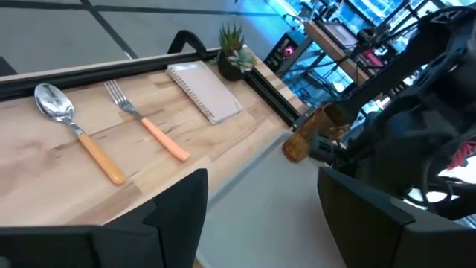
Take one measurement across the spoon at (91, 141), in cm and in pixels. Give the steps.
True size ≈ 18.2 cm
Opposite edges: (36, 86), (123, 173)
Size in pixels = √((123 − 36)² + (173 − 86)²) = 123 px
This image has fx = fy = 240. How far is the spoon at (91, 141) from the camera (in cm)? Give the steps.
Distance from the camera = focal length × true size ÷ size in pixels = 240 × 18.2 ÷ 123 = 35.5 cm
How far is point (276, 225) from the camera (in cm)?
47.8
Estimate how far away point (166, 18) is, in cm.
260.5
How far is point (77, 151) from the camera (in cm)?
35.8
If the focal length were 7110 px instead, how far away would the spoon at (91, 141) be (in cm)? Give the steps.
Distance from the camera = focal length × true size ÷ size in pixels = 7110 × 18.2 ÷ 123 = 1052.0 cm
